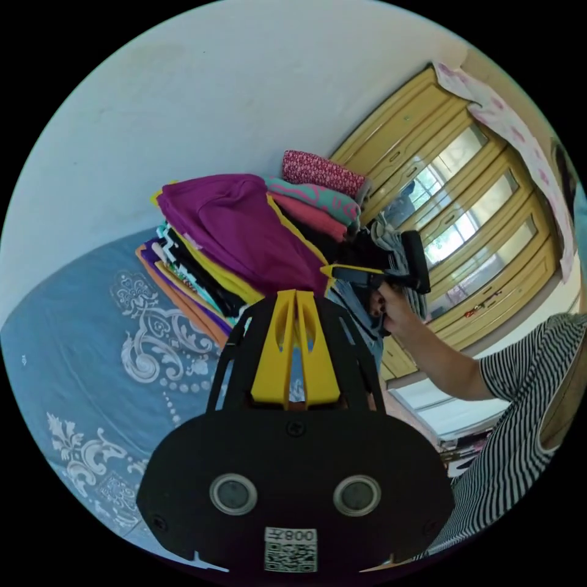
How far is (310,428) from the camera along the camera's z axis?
47 millimetres

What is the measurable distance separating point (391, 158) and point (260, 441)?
96.2 cm

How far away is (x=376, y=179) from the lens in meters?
0.648

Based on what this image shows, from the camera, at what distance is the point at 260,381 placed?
2.60 inches

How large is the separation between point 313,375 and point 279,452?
35mm

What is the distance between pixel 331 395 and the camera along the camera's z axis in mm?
62

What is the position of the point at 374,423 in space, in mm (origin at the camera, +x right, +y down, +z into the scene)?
(27, 43, 46)

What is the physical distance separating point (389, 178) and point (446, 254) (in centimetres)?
46.4

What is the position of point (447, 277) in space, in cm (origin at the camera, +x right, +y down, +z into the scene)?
(79.7, -10.9, 68.9)

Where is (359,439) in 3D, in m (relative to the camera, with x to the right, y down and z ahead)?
(0.021, 0.046, 0.042)

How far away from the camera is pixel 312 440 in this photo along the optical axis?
0.043 meters

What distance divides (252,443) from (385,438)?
1.73 inches

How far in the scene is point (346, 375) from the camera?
0.068 metres

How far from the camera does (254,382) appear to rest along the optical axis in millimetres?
66

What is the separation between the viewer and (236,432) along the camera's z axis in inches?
1.75

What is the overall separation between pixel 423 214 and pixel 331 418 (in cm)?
93.8

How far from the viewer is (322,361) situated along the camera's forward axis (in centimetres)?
7.4

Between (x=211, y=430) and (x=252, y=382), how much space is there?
0.026 metres
